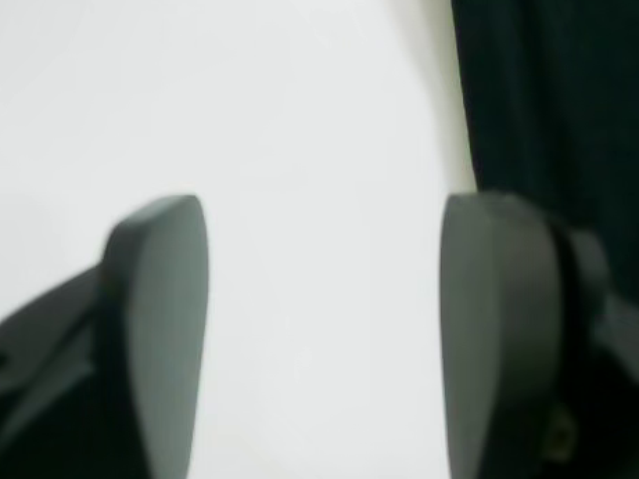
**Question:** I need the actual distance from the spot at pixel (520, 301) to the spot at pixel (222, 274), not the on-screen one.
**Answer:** Close to 13.3 centimetres.

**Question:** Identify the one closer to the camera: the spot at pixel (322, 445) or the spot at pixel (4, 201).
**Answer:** The closer one is the spot at pixel (322, 445).

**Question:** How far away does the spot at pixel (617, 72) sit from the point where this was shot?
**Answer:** Approximately 20.3 centimetres.

